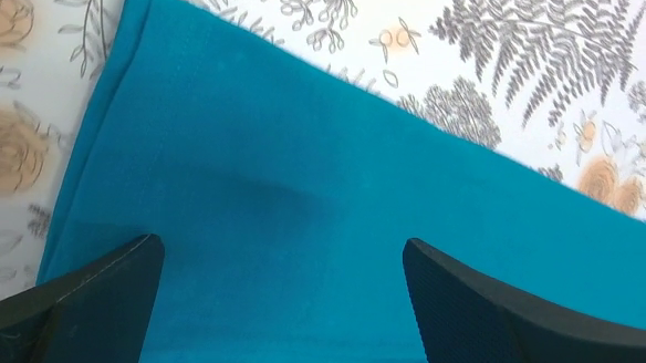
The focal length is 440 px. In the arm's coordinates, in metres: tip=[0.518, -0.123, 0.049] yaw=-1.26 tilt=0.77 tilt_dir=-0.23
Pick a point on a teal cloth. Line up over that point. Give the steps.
Teal cloth: pixel (285, 184)
Where the gripper would land: (249, 224)
Gap right in the picture: about 0.015 m
Gap up in the picture: about 0.015 m
Picture right, in the arm's axes = (cos(yaw), sin(yaw)) = (cos(-1.26), sin(-1.26)) = (0.306, -0.952)
Picture up, in the arm's axes = (-sin(yaw), cos(yaw)) = (0.952, 0.306)
Move = gap right * picture right + gap up * picture up = 0.015 * (0.306, -0.952) + 0.015 * (0.952, 0.306) = (0.019, -0.010) m
Goal = tip + move = (0.518, -0.123) + (0.019, -0.010) = (0.537, -0.133) m
Distance to move = sqrt(0.019^2 + (-0.010)^2) = 0.021 m
Lined up before moving (within 0.02 m)? 0.021 >= 0.02, so no
